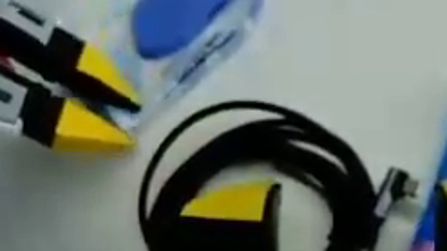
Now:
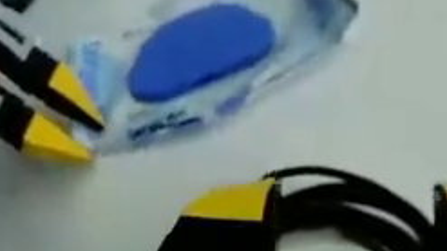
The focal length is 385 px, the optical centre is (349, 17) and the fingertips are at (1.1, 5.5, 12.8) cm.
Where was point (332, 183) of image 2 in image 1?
[276, 119]
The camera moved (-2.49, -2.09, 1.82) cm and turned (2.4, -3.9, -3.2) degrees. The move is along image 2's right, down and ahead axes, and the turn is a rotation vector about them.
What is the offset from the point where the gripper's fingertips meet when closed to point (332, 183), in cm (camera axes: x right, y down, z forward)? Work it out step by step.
Same point in image 1: (276, 119)
Lens distortion: too large to triangulate
Depth ≈ 17.2 cm
Right of the camera ≈ -0.8 cm
Down from the camera ≈ 8.0 cm
From the fingertips = (right, down, depth) − fingertips = (-0.8, 8.0, 17.2) − (1.1, 5.5, 12.8) = (-1.9, 2.5, 4.4) cm
Is that point where the fingertips would close? no
